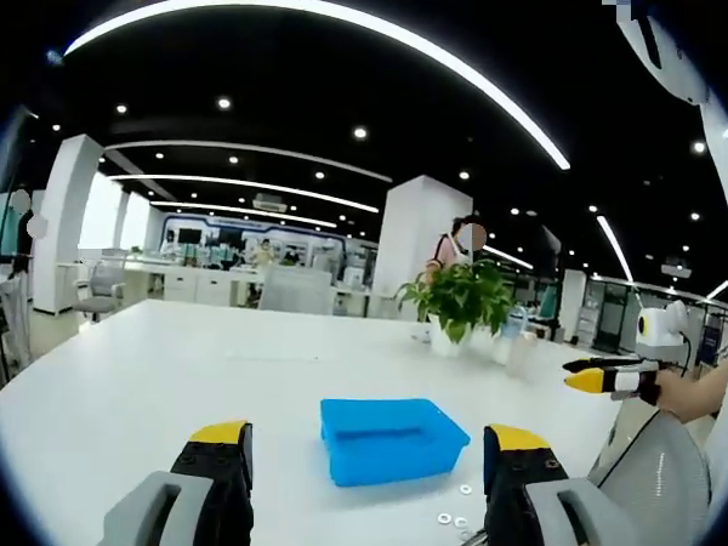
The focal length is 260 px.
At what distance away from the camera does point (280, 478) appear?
0.651 ft

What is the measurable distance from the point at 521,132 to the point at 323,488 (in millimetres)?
2909

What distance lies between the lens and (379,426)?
1.064 feet

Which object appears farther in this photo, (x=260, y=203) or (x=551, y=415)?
(x=260, y=203)

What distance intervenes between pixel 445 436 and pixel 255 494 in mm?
252

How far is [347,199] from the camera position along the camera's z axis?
475.4 cm

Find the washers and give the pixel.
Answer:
(444, 518)

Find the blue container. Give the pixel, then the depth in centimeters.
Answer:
(394,439), 30.5 centimeters

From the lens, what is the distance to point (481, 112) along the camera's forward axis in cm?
190.5

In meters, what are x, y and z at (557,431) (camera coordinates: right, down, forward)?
(0.374, 0.290, 0.314)

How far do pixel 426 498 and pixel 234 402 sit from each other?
31.3 cm

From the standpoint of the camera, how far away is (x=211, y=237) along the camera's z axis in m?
4.649

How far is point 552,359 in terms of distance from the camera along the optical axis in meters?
0.874

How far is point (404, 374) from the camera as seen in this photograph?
1.942 feet

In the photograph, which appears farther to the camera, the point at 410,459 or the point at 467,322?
the point at 467,322

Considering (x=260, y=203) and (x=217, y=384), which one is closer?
(x=217, y=384)

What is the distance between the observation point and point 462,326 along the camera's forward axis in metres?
0.732

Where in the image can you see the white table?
[151,375]

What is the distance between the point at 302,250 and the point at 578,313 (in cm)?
601.1

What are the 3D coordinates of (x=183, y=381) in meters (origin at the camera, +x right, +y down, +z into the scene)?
(-0.324, 0.181, 0.342)
